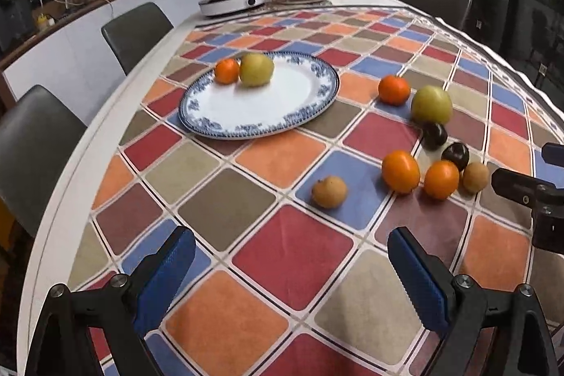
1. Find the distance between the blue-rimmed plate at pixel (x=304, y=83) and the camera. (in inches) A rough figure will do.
13
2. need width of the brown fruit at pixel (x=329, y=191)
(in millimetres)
28
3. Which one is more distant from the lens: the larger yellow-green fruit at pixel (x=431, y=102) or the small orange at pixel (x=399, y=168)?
larger yellow-green fruit
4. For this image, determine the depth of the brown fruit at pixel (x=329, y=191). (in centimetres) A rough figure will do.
19
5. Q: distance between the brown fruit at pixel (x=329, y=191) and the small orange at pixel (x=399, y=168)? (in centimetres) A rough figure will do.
6
